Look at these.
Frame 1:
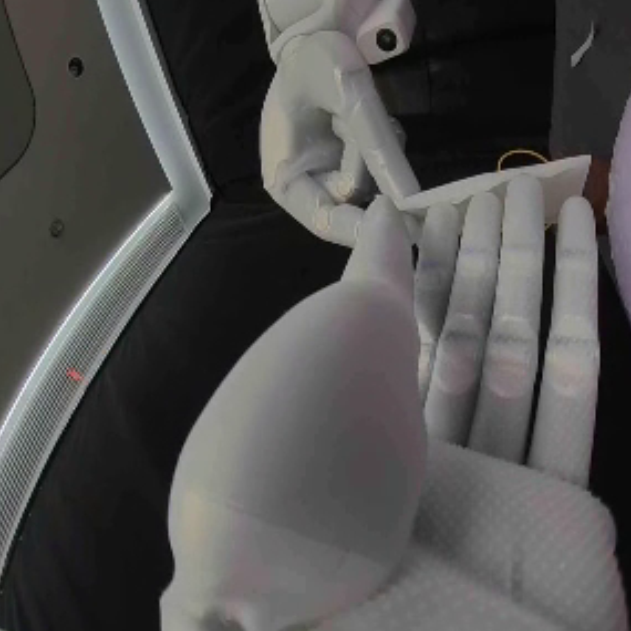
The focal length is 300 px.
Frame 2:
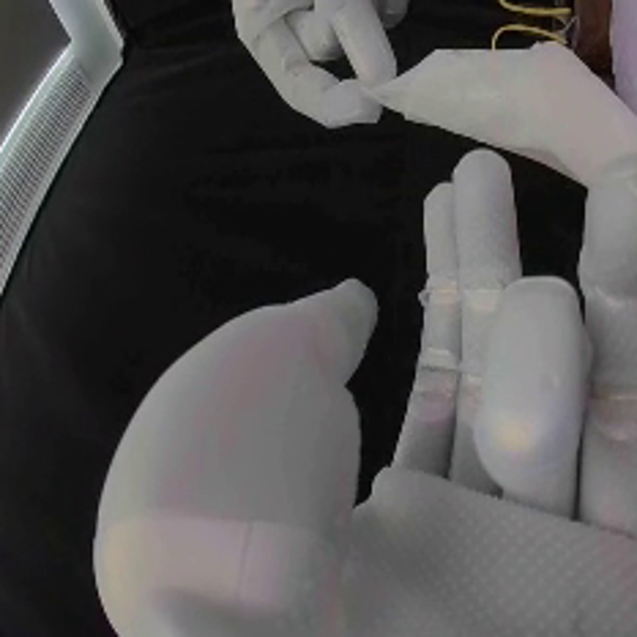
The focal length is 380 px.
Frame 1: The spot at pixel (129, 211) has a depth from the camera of 130.4 cm.
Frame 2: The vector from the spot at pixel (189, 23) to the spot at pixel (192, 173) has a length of 75.5 cm.
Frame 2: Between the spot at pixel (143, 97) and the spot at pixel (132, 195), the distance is 42.8 cm.
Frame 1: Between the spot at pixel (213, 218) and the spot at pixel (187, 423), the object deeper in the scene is the spot at pixel (213, 218).
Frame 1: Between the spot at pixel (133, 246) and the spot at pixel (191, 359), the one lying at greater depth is the spot at pixel (133, 246).
